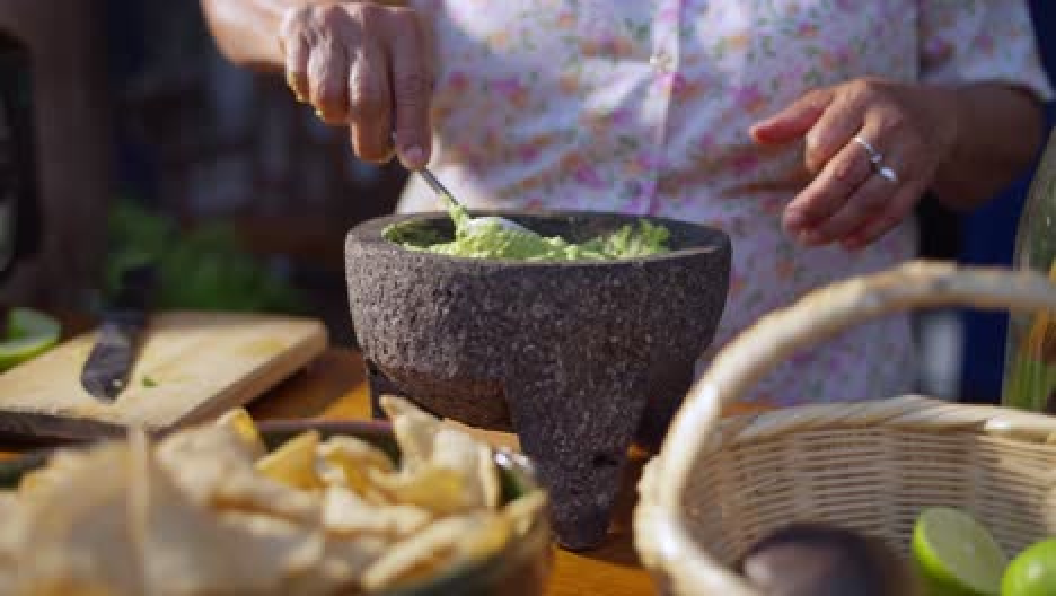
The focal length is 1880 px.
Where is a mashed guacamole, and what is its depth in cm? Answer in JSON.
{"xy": [533, 242], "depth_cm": 106.9}
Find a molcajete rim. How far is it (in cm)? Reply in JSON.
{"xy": [553, 224], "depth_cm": 117.3}
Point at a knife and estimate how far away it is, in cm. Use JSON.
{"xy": [118, 335], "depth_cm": 133.1}
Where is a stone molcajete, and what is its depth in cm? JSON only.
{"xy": [544, 344], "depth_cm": 98.8}
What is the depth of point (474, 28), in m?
1.41
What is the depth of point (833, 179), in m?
1.24
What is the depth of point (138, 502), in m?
0.72
